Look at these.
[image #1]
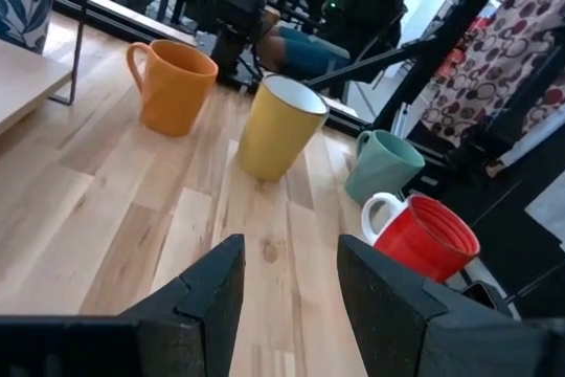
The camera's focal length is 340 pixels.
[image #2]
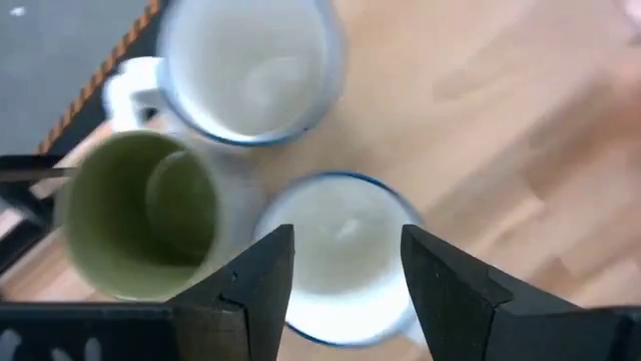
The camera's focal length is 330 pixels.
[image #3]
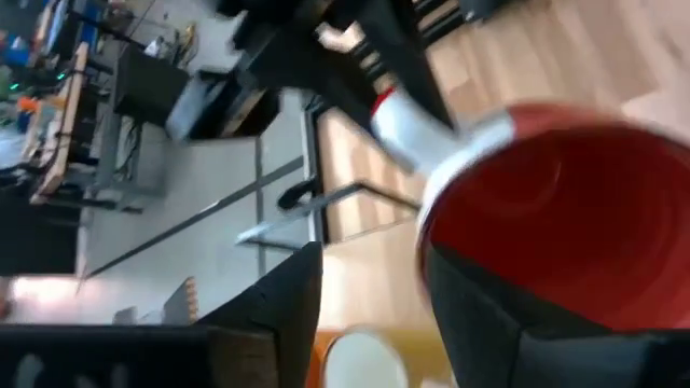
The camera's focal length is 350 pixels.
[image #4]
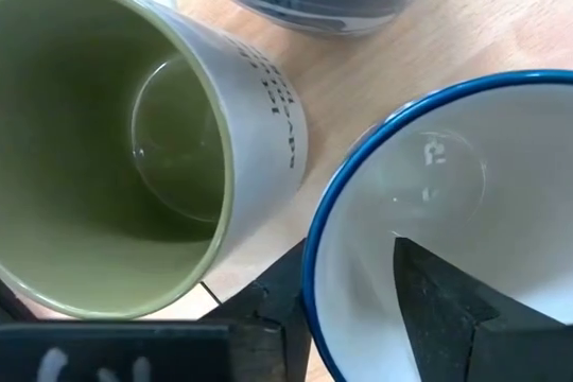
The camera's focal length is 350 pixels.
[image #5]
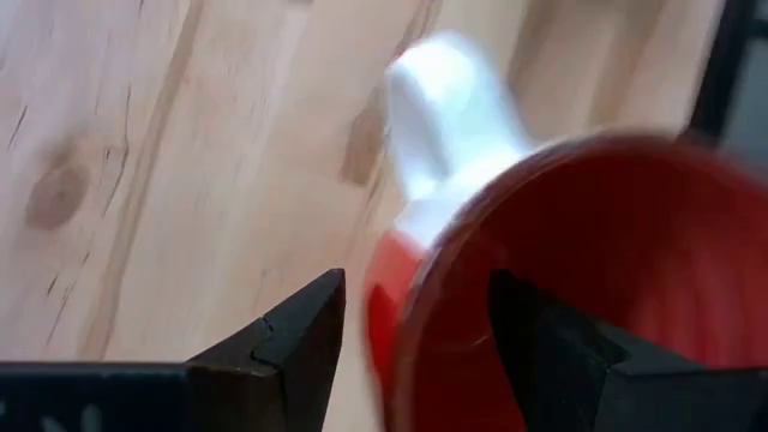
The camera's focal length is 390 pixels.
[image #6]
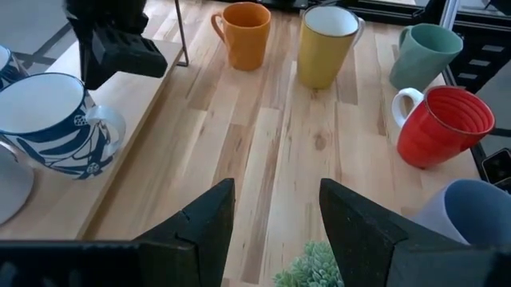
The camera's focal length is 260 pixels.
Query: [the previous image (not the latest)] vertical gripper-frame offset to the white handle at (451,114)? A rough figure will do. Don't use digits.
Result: five centimetres up
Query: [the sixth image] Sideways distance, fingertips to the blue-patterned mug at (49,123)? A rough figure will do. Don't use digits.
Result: twenty-one centimetres to the left
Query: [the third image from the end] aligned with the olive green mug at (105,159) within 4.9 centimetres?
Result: no
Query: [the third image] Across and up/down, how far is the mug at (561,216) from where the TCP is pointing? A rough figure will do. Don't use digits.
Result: seven centimetres to the right, one centimetre up
